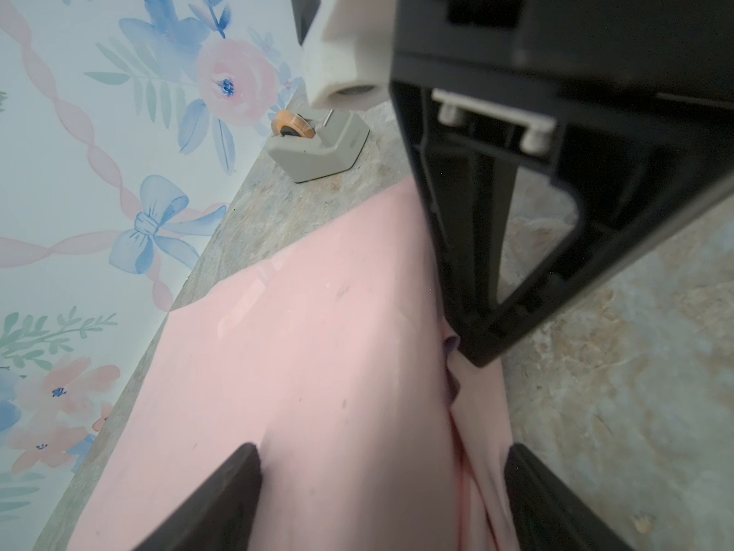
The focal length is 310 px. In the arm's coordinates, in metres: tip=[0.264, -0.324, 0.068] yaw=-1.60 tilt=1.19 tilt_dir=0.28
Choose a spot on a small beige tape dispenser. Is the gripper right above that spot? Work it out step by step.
Small beige tape dispenser: pixel (318, 140)
Where the gripper would land: (383, 461)
Error right in the image ≈ -0.095 m
Error up in the image ≈ 0.277 m
Image right, in the arm's axes = (cos(yaw), sin(yaw)) = (cos(-1.60), sin(-1.60)) = (-0.029, -1.000)
Image up, in the arm's axes = (-sin(yaw), cos(yaw)) = (1.000, -0.029)
Move = error right × image right + error up × image up = -0.095 × (-0.029, -1.000) + 0.277 × (1.000, -0.029) = (0.280, 0.087) m
New position = tip + move = (0.264, -0.324) + (0.280, 0.087) = (0.544, -0.237) m
Distance to move = √(0.280² + 0.087²) = 0.293 m
Lined up (within 0.02 m)? 0.293 ≥ 0.02, so no
